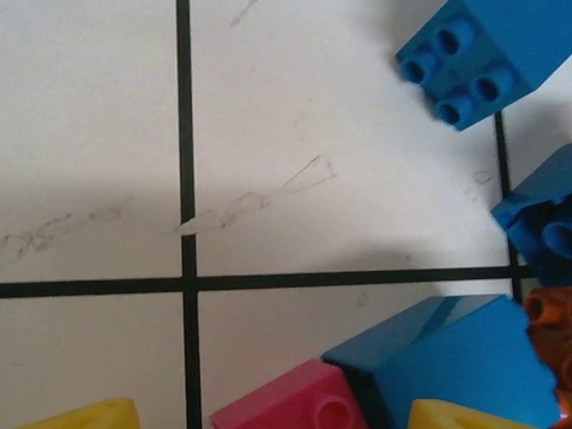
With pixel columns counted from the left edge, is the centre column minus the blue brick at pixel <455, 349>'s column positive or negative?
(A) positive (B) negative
B
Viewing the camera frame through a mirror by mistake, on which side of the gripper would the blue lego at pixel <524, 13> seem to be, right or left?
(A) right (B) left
B
